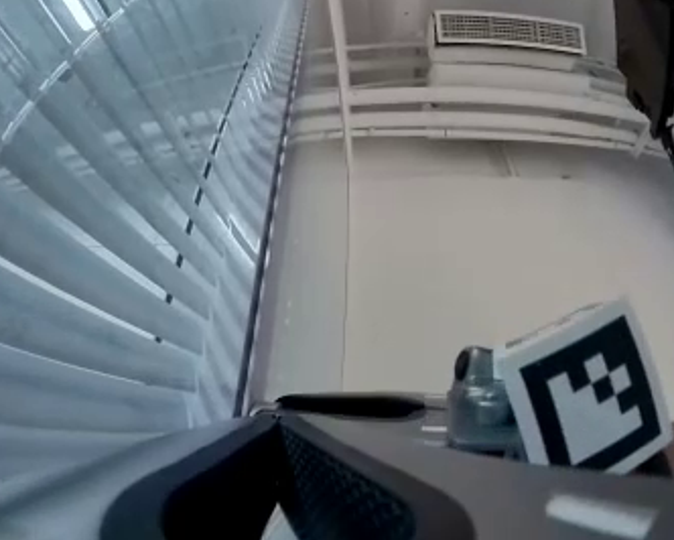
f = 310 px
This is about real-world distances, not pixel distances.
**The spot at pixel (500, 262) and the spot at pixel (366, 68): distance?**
152 cm

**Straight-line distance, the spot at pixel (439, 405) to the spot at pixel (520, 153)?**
259 cm

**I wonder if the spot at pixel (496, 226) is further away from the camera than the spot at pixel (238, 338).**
yes

